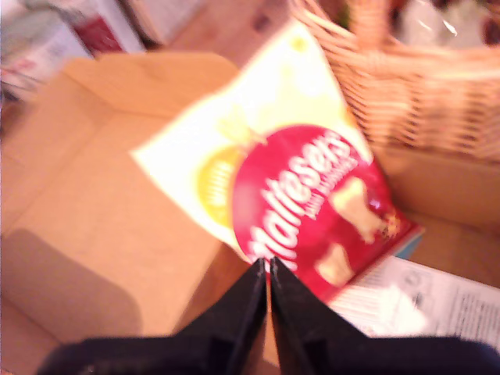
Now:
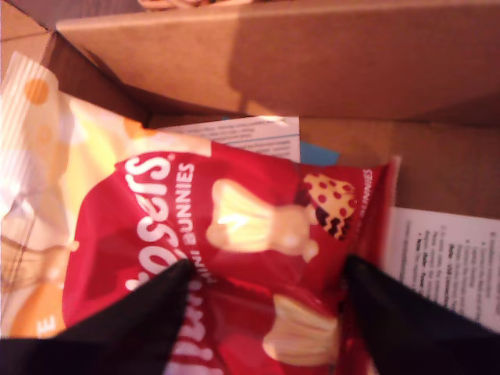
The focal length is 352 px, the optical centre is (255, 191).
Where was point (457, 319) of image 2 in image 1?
on the gripper
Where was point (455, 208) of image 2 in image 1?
[489, 282]
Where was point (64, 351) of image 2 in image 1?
on the gripper
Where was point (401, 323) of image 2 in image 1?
on the gripper
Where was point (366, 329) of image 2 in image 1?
on the gripper
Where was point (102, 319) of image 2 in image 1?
on the gripper
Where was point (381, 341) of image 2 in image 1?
on the gripper
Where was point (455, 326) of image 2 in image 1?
on the gripper
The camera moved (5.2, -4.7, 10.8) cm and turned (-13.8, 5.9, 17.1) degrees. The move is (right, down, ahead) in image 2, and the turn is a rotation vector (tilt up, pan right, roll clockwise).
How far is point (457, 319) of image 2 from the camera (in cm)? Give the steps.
In image 1: it moves with the camera, so can't triangulate
Estimated depth ≈ 8.5 cm
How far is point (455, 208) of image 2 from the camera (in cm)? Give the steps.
In image 1: (489, 282)
Lens distortion: small
Corrected for the turn = (489, 282) rotated by (13.8, -5.9, -17.1) degrees = (441, 132)
Shift in y = 132 − 208 = -76 px
Pixels from centre = 132 − 191 = -59 px
Depth = (focal length × move down − pixels from centre × move ahead) / shift = (352 × (-4.7) − (-59) × 10.8) / (-76) = (-1654.4 − (-637.2)) / (-76) = -1017.2 / (-76) = 13.4 cm
